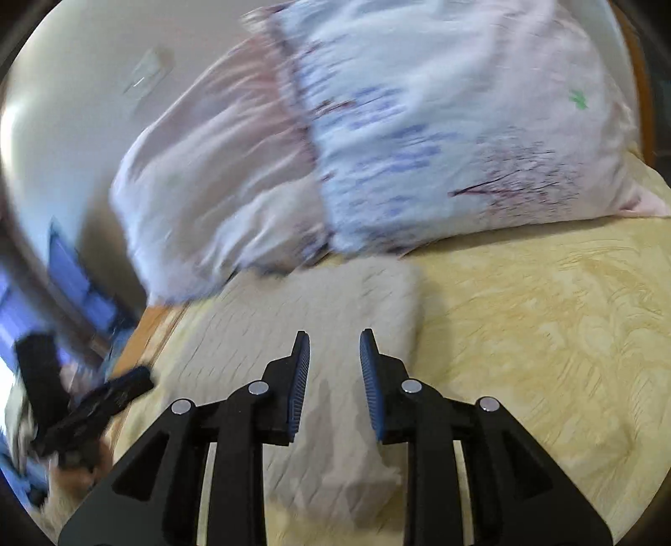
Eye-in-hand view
(1) The surface at [375, 86] is how far from the camera? [mm]
Solution: 205
(2) Based on this photo, what's the distance between the surface at [351, 191] and the surface at [203, 106]? [mm]
Solution: 244
(3) Less than 200 millimetres from the camera: is that where the surface at [294, 186] is?
Solution: No.
